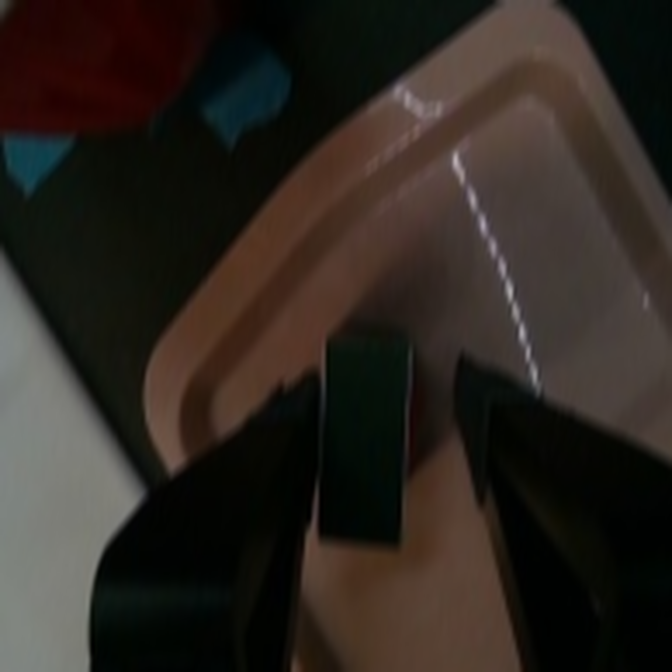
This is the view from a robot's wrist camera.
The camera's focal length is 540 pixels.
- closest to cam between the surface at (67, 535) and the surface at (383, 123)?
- The surface at (383, 123), I think.
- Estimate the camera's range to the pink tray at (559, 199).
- Approximately 15.3 cm.
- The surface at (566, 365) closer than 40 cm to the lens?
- Yes.
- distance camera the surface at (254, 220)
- The surface at (254, 220) sits about 15.4 cm away.
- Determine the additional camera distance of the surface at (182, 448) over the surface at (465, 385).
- I'd say 3.3 cm.
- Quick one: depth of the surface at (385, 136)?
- That's 15.0 cm.
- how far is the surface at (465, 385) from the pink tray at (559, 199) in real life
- Straight line: 5.5 cm.
